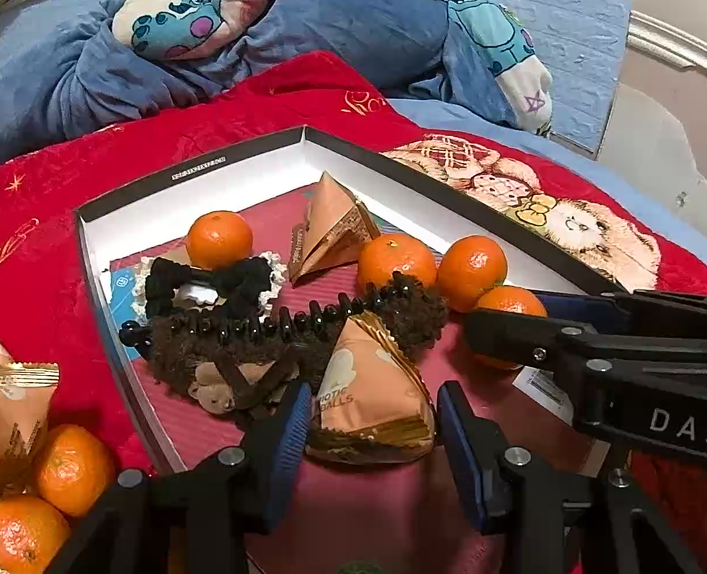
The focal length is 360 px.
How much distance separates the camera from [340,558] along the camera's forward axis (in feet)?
0.304

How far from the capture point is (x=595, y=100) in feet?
1.793

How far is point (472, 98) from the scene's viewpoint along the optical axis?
1.764 ft

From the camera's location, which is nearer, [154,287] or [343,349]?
[343,349]

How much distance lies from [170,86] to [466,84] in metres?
0.513

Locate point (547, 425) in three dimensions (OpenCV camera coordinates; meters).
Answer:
(0.085, 0.061, 0.131)

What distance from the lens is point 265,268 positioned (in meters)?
0.160

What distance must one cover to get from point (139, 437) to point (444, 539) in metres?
0.107

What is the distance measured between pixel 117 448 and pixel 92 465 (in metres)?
0.024

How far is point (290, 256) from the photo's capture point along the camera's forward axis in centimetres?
19.9

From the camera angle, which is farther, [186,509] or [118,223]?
[118,223]

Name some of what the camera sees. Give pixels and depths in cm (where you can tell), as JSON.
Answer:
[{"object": "orange snack packet", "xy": [374, 403], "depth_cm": 10.3}, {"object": "shallow black-rimmed box", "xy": [189, 171], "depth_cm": 24.4}, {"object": "mandarin", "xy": [513, 304]}]

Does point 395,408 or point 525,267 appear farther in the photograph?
point 525,267

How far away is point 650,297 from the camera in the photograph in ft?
0.401

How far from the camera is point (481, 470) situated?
0.071 metres

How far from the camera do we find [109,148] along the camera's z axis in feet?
1.099

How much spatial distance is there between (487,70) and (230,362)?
2.062ft

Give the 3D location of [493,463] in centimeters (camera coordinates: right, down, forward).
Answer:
(3.3, 4.2, 7.2)
